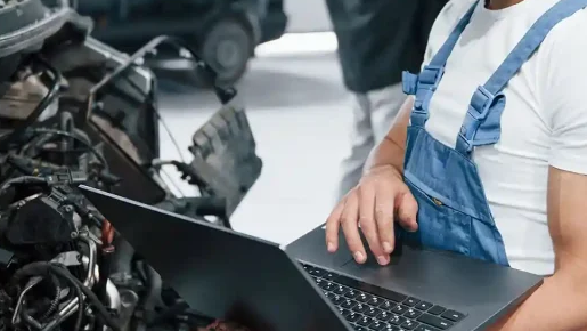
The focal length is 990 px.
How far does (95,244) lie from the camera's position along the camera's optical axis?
79.3 inches

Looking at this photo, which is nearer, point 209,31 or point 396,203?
point 396,203

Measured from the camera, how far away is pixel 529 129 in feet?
4.19

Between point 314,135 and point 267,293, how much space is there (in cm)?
498

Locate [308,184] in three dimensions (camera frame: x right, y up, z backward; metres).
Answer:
(0.08, -0.10, -5.13)

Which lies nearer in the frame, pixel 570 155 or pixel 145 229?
pixel 570 155

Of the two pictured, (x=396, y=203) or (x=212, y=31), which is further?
(x=212, y=31)

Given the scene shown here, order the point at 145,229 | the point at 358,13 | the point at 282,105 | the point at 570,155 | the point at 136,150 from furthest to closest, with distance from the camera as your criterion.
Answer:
the point at 282,105 > the point at 358,13 > the point at 136,150 > the point at 145,229 > the point at 570,155

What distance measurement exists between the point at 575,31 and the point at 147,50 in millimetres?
1780

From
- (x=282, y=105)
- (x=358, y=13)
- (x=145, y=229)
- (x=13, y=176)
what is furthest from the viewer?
(x=282, y=105)

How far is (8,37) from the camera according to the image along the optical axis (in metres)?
2.24

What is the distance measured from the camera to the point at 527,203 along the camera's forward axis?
1320 millimetres

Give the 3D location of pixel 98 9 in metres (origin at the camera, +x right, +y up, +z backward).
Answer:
(-1.35, 1.08, -6.78)

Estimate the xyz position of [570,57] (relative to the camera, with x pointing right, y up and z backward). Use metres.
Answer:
(0.34, 0.13, -1.22)

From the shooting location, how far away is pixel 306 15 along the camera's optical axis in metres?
10.5

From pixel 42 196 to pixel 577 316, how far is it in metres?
1.12

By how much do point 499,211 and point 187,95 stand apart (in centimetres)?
584

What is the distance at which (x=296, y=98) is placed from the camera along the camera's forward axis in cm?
741

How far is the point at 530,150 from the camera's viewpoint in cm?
129

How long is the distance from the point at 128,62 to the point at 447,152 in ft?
5.10

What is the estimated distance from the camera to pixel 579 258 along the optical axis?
1.23 metres

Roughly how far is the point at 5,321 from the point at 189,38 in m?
5.46

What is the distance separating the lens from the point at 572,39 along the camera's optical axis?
4.02ft
